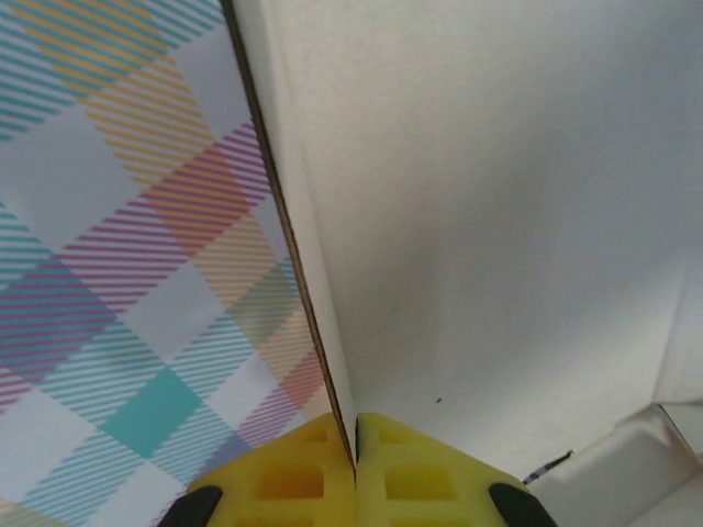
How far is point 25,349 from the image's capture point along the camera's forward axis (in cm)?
36.5

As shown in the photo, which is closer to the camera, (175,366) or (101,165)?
(101,165)

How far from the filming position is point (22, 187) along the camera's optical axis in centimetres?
32.5

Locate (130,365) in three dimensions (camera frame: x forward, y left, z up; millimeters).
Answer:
(443, 224, -103)

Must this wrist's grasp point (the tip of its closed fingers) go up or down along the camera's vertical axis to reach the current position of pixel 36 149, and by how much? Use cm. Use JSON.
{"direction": "up", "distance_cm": 12.2}

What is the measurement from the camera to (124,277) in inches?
16.03

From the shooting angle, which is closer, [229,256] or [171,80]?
[171,80]

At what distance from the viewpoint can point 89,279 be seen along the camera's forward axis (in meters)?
0.384

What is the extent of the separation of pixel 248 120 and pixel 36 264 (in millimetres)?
232

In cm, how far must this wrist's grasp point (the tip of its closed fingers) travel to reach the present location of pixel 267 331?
49.5

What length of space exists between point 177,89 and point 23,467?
0.376m

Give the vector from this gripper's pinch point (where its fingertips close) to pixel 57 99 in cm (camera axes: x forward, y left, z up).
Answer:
(22.9, 21.9, 16.0)

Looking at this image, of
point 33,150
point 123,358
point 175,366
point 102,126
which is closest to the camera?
point 33,150

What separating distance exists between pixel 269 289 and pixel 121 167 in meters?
0.234

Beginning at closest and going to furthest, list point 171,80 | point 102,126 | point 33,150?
point 33,150
point 102,126
point 171,80

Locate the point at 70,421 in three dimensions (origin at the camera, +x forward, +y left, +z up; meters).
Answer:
(0.417, 0.269, -0.152)

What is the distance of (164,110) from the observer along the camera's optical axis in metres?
0.380

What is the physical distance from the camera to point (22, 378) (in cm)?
37.2

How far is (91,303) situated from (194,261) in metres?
0.104

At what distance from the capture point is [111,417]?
0.448 metres

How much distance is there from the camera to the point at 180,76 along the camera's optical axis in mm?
380

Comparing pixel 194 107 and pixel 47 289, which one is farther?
pixel 194 107

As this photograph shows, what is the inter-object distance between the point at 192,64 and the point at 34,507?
452 mm

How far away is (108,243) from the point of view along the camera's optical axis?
0.385 m

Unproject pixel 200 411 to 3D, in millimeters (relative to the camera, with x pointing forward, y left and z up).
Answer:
(536, 182, -182)

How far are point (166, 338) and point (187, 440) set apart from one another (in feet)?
0.521
